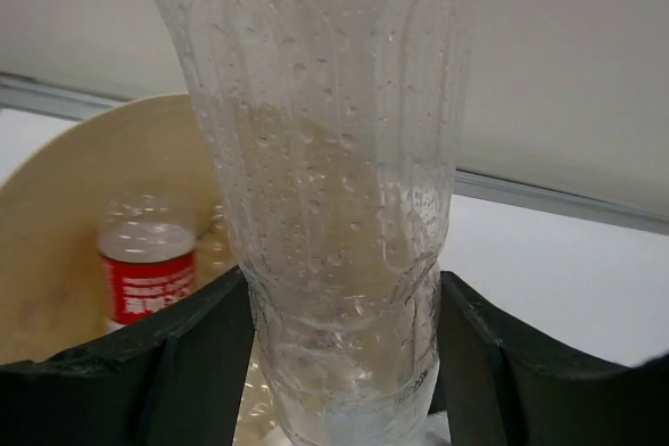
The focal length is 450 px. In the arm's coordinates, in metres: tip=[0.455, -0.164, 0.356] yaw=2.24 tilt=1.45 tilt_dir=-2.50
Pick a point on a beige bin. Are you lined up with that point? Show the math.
Beige bin: pixel (142, 145)
Where the gripper would land if lowered vertically: (345, 279)
Error right in the picture ≈ -0.117 m
Error up in the picture ≈ 0.141 m
Picture right, in the arm's axes = (cos(yaw), sin(yaw)) = (cos(2.24), sin(2.24)) = (-0.620, 0.784)
Picture up, in the arm's axes = (-sin(yaw), cos(yaw)) = (-0.784, -0.620)
Move = error right * picture right + error up * picture up = -0.117 * (-0.620, 0.784) + 0.141 * (-0.784, -0.620) = (-0.038, -0.179) m
Target = tip + move = (0.455, -0.164) + (-0.038, -0.179) = (0.417, -0.343) m
Distance to move = sqrt((-0.038)^2 + (-0.179)^2) = 0.183 m
Lined up (within 0.02 m)? 0.183 >= 0.02, so no
